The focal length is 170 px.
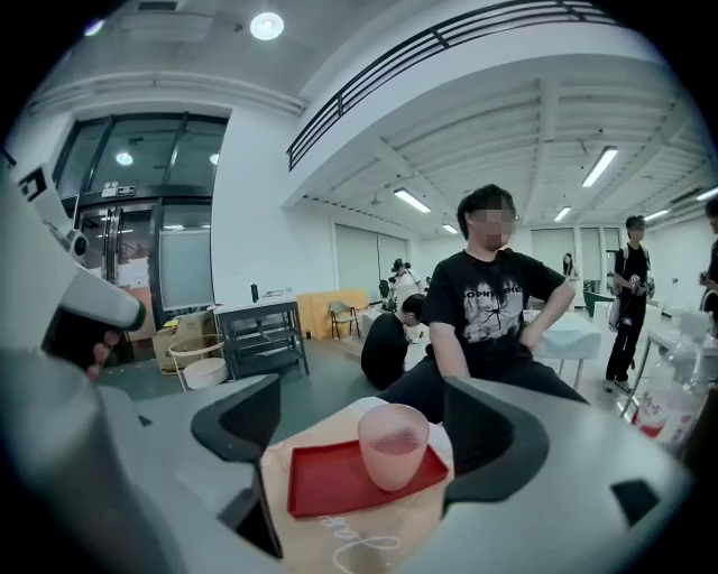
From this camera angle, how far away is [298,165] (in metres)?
2.130

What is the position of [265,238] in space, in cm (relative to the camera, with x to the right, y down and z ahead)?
(-159.1, -89.8, 257.6)

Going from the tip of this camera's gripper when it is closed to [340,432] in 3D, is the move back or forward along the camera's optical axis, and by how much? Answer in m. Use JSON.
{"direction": "forward", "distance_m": 0.131}

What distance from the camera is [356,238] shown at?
13.447 feet

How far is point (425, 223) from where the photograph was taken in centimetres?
462.9

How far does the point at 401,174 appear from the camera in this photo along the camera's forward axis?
2.207 m

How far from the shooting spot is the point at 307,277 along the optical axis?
3170 mm

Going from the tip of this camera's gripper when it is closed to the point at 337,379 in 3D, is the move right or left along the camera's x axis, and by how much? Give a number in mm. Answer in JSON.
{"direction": "left", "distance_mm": 207}

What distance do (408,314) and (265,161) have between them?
11.517 feet

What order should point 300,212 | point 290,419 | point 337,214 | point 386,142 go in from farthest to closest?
point 337,214, point 300,212, point 386,142, point 290,419

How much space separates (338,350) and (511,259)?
230.0 centimetres

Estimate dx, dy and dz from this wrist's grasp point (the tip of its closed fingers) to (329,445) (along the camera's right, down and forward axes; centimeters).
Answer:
(-3.8, 18.0, 9.3)

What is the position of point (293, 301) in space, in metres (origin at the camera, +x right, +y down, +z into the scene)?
(-0.603, 0.091, 1.483)

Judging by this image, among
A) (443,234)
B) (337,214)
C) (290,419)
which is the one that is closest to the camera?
(290,419)

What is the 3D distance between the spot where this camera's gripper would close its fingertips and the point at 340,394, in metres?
1.411

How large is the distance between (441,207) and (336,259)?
2.883 m

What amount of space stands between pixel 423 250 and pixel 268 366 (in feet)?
16.618

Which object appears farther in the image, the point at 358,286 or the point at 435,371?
the point at 358,286

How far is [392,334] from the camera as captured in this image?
118.7 centimetres

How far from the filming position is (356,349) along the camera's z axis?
2.500 m

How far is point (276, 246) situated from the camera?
272.4 centimetres

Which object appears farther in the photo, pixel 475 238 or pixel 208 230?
pixel 208 230

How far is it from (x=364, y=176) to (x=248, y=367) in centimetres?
305.4

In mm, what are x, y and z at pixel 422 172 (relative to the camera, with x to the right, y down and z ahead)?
(1020, -1929, 2306)

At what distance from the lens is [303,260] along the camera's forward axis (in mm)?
3096

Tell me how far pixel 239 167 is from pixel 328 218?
6.439 feet

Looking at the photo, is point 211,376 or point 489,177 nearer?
point 211,376
